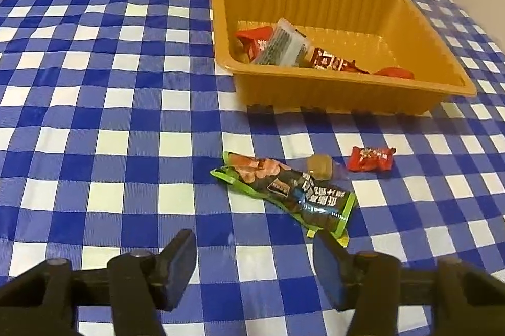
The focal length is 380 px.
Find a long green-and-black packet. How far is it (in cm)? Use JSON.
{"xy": [292, 191], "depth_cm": 28.6}
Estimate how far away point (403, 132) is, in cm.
38.1
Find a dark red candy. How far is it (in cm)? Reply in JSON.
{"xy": [327, 60], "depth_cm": 41.0}
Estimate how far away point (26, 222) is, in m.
0.24
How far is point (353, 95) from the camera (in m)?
0.36
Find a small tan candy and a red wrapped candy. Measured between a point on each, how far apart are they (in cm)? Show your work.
Small tan candy: at (320, 166), depth ≈ 32.0 cm
Red wrapped candy: at (371, 159), depth ≈ 32.9 cm
Gap across the image ≈ 4.9 cm
Depth gap = 32.9 - 32.0 = 0.9 cm
Distance = √(gap across the image² + depth gap²) = √(4.9² + 0.9²) = 5.0 cm
